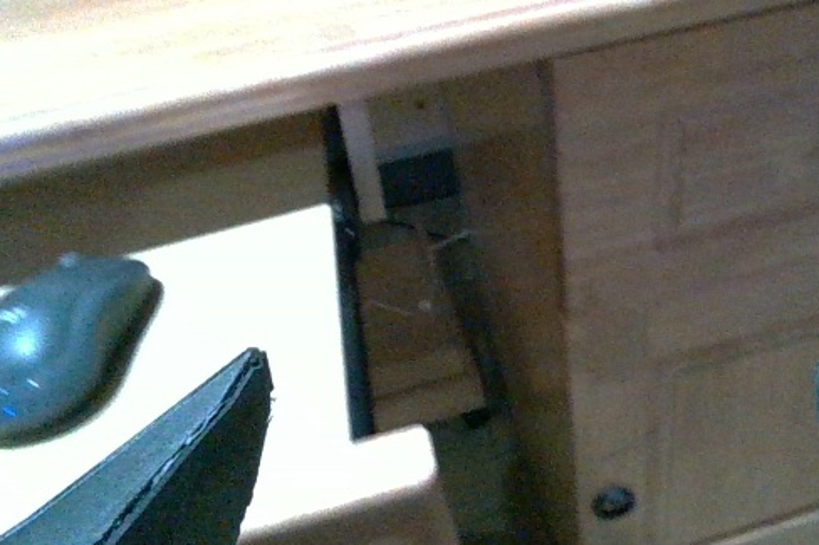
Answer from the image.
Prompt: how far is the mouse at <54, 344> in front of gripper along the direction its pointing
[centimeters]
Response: Around 11.0 centimeters forward.

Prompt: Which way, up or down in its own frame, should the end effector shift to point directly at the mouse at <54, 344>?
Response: The gripper should go down.

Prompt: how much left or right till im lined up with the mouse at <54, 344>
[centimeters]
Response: About 16.4 centimeters to the left.

